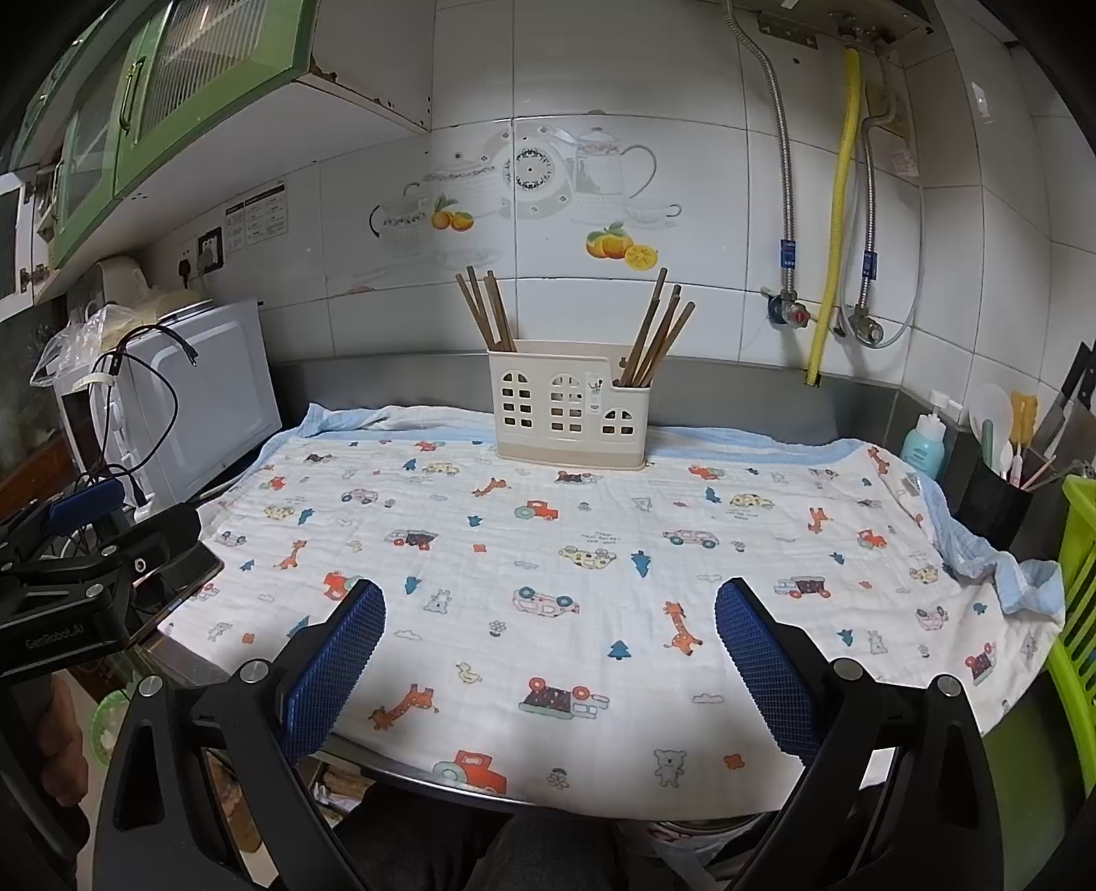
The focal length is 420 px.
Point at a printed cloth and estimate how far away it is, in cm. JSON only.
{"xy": [549, 660], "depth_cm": 28.2}
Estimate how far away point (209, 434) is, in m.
0.481
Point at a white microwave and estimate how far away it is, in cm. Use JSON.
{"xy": [226, 394], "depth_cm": 50.4}
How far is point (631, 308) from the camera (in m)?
0.563
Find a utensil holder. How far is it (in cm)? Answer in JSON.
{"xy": [561, 410], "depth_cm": 49.8}
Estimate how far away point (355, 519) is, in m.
0.431
